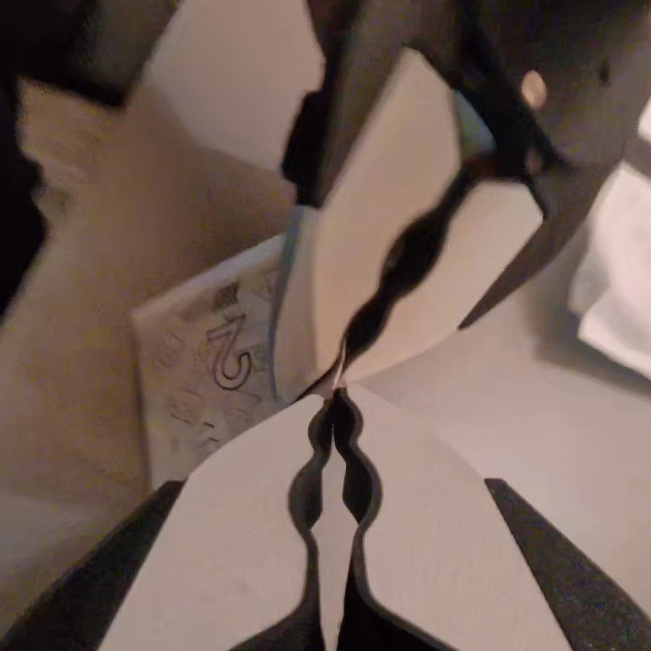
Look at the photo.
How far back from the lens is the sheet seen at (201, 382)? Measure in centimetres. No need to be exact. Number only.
17

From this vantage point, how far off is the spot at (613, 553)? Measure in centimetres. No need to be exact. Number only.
22

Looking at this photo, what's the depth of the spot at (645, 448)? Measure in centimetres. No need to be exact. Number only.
25

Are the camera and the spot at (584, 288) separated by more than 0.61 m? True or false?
False

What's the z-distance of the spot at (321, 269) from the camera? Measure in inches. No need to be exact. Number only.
5

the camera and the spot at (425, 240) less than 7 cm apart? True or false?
False

